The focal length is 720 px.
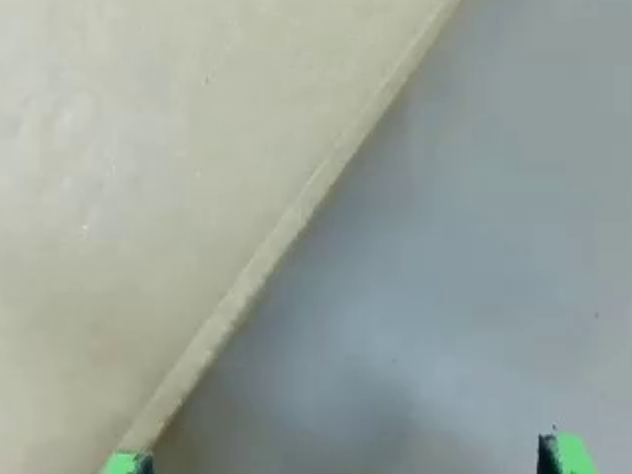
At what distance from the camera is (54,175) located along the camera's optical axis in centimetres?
14.2

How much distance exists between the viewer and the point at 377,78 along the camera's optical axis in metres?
0.169

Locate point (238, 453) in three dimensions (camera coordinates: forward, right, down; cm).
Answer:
(25.3, -2.8, 7.9)

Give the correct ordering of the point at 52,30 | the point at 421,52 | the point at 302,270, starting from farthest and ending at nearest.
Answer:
the point at 302,270 → the point at 421,52 → the point at 52,30

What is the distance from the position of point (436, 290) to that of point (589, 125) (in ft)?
0.338

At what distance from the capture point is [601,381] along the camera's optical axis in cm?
27.6

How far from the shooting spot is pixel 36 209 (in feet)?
0.463

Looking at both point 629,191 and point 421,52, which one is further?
point 629,191

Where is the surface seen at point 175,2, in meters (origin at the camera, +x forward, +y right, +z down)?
(0.150, -0.031, -0.051)

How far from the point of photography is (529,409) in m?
0.270

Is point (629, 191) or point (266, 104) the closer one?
point (266, 104)

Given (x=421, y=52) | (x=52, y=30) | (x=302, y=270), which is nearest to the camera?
(x=52, y=30)

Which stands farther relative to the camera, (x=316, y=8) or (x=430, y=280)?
(x=430, y=280)

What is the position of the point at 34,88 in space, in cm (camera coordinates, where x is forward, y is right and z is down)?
(14.0, -5.8, -3.1)

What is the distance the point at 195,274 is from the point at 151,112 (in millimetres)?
36

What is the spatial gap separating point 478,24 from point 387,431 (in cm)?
17.4

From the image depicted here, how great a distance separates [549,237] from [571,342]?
44 millimetres

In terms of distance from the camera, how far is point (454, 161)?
11.19 inches

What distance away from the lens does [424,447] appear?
262mm

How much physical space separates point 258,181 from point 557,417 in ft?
0.583

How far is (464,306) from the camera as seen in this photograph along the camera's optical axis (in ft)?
0.898

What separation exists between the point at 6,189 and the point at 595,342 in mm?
233

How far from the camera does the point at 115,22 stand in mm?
146
